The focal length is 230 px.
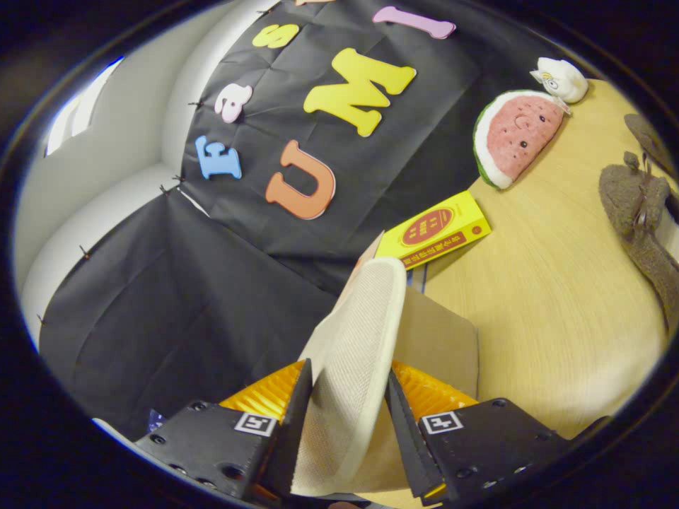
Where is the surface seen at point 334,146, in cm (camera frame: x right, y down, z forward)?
(-2.5, -44.9, 74.3)

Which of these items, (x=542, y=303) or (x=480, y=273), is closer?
(x=542, y=303)

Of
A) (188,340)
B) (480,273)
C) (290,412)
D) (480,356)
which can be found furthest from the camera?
(188,340)

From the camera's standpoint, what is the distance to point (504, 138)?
0.291 meters

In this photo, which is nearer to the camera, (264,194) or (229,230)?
(264,194)

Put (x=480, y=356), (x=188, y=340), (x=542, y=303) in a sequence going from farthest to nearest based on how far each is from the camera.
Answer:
1. (x=188, y=340)
2. (x=480, y=356)
3. (x=542, y=303)

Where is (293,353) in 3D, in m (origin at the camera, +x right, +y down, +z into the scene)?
(-0.210, 0.503, 0.918)

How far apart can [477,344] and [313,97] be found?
93.3cm

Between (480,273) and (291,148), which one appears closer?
(480,273)

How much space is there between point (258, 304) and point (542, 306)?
1.031 m

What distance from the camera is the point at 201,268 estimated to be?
3.201 feet

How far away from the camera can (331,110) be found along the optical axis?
655 millimetres

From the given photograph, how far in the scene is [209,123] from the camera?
81.9cm

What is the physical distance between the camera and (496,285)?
0.275 metres

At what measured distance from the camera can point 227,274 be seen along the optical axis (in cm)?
100.7

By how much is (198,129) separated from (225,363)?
1343 mm

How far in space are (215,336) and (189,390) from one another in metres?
0.359

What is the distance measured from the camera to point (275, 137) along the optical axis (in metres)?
0.790

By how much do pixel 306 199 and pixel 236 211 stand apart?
42.3 cm

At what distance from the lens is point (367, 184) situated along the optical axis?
0.787 m

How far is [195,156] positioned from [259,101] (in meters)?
0.558

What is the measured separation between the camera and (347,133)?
0.697 meters

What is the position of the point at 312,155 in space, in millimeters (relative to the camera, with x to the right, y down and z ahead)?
(-106, -435, 793)
